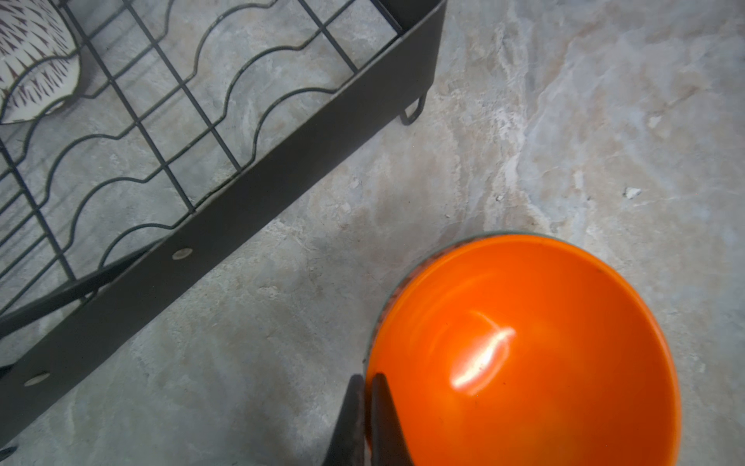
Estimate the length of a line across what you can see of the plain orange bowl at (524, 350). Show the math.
True size: about 10.8 cm
Opposite edges: (370, 350), (668, 350)
Apparent size = 668 - 370 = 298 px
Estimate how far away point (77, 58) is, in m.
0.179
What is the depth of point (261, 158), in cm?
10.2
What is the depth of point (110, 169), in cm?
19.4
